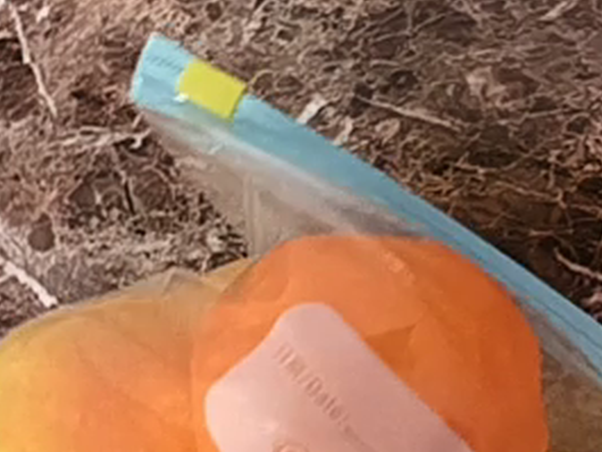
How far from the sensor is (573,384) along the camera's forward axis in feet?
0.705

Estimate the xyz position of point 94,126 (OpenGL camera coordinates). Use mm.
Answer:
(-91, 42, -330)

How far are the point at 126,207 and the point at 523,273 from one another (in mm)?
162

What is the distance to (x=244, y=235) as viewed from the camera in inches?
11.12

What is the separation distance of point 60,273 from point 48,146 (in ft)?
0.199

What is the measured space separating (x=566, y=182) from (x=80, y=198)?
7.80 inches

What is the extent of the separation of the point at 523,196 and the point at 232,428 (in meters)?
0.139

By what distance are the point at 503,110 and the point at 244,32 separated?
114 mm

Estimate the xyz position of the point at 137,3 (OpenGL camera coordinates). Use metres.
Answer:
(-0.076, 0.099, -0.340)

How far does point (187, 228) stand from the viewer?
29.5cm

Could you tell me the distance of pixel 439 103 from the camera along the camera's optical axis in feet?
0.860

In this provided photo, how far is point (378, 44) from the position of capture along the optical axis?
0.279 m

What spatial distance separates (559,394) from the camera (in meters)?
0.216

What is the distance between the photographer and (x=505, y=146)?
0.813 ft

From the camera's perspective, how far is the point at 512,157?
0.806 ft

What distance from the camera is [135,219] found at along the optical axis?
307 millimetres

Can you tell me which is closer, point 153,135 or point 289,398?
point 289,398

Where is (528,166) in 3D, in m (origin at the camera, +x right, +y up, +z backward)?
(0.073, 0.019, -0.242)

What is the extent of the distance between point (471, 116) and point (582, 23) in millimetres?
51
